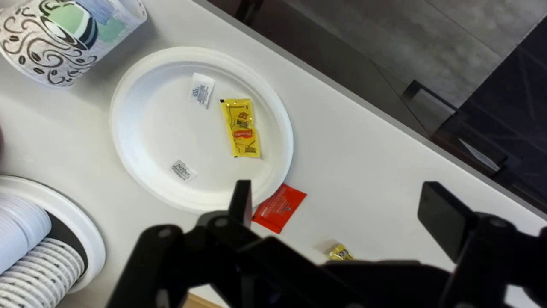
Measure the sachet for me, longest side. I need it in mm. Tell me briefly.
Physically, the sachet is about 77 mm in length.
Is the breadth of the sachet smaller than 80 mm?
Yes.
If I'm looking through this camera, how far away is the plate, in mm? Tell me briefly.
Measured from the camera, the plate is 399 mm away.
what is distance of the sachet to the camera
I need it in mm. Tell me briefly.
The camera sees the sachet at a depth of 385 mm.
